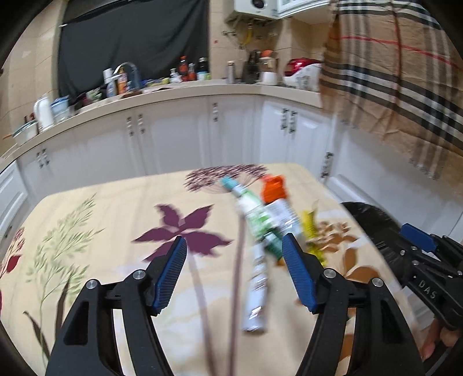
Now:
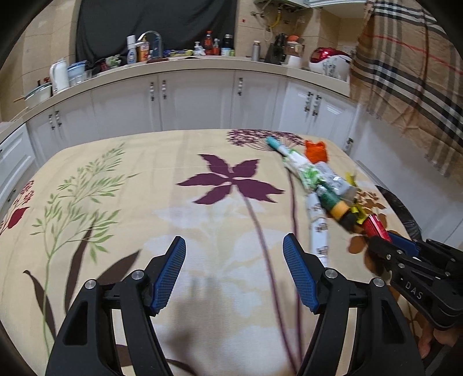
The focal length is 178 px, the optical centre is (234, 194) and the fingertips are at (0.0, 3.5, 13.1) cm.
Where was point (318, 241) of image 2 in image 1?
[252, 301]
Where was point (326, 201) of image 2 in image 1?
[273, 251]
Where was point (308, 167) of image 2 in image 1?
[257, 212]
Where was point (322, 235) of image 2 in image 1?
[258, 294]
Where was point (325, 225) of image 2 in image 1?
[263, 283]
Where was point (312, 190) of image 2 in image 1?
[259, 240]
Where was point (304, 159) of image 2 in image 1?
[257, 201]
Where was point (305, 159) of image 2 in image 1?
[258, 200]
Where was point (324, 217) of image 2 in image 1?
[265, 272]
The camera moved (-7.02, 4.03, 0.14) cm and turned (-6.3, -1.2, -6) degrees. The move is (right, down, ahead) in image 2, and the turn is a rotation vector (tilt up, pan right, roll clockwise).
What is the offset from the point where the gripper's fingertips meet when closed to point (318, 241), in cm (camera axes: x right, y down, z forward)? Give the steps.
Same point in image 1: (252, 301)
Lens distortion: too large to triangulate
Estimated depth ≈ 15.2 cm
Right of the camera ≈ 8.0 cm
Down from the camera ≈ 4.6 cm
From the fingertips = (right, down, depth) − fingertips = (8.0, 4.6, 15.2) − (0.0, 3.5, 13.1) = (8.0, 1.1, 2.1) cm
Would the fingertips close on that exact spot? no
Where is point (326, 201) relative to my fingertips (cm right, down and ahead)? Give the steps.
Same point in image 1: (273, 251)
Lens distortion: too large to triangulate
Estimated depth ≈ 20.1 cm
Right of the camera ≈ 11.5 cm
Down from the camera ≈ 0.9 cm
From the fingertips = (right, down, depth) − fingertips = (11.5, 0.9, 20.1) − (0.0, 3.5, 13.1) = (11.5, -2.6, 7.0) cm
Would the fingertips close on that exact spot? no
